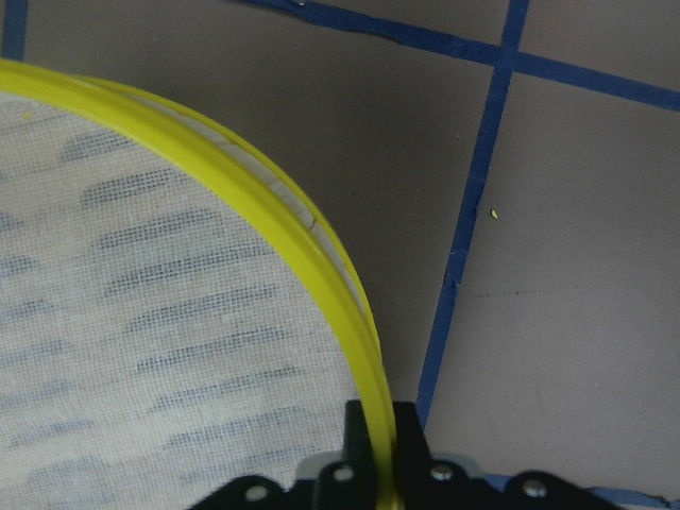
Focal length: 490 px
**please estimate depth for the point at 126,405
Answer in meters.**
Approximately 0.169 m.

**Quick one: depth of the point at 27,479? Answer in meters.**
Approximately 0.173 m.

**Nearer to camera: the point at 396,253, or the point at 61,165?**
The point at 61,165.

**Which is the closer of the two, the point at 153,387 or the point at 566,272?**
The point at 153,387.

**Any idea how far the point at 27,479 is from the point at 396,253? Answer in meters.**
Approximately 0.188 m.

